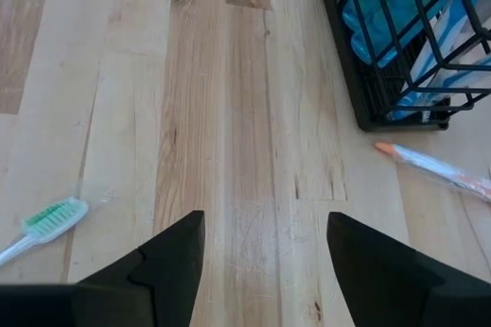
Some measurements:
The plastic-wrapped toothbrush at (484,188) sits 225 mm from the gripper's fingertips.
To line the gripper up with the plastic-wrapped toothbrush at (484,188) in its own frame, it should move 184 mm right and 41 mm down.
